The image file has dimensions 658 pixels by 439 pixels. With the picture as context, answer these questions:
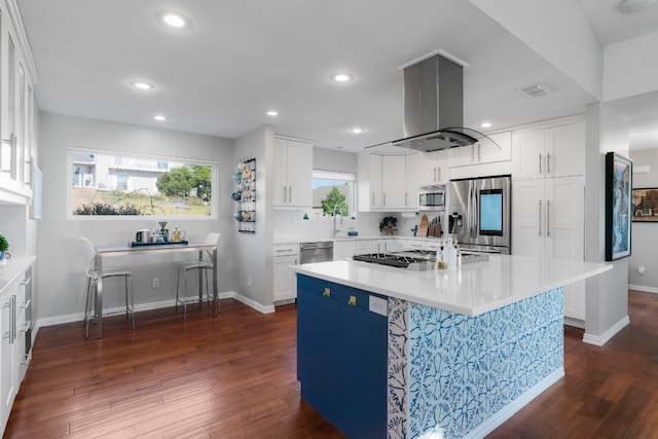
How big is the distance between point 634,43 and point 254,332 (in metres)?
4.55

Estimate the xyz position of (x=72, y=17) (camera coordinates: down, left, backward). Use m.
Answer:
(-1.19, 1.51, -2.11)

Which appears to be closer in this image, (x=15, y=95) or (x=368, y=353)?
(x=368, y=353)

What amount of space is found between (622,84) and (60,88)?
16.9 feet

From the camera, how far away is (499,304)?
1.49 metres

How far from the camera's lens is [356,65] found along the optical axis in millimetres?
2688

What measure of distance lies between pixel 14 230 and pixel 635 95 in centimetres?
538

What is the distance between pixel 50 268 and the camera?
4008 millimetres

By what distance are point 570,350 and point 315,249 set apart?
123 inches

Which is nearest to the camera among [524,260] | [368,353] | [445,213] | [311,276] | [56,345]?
[368,353]

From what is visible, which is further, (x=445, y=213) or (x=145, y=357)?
(x=445, y=213)

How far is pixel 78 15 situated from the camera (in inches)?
82.3

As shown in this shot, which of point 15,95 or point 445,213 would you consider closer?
point 15,95

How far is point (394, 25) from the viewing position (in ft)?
6.99

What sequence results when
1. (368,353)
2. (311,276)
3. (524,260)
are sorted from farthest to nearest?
(524,260) → (311,276) → (368,353)

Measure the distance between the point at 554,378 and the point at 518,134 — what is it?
2.78 m

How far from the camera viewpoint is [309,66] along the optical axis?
2732mm

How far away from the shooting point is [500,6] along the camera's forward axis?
2082 millimetres

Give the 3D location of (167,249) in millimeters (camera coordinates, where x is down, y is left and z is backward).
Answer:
(336, 1827, -4039)

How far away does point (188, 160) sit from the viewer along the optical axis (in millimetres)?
4949

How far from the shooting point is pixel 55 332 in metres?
3.74

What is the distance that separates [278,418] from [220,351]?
1.28m

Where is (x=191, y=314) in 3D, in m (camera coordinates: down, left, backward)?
(1.17, 1.70, -4.44)
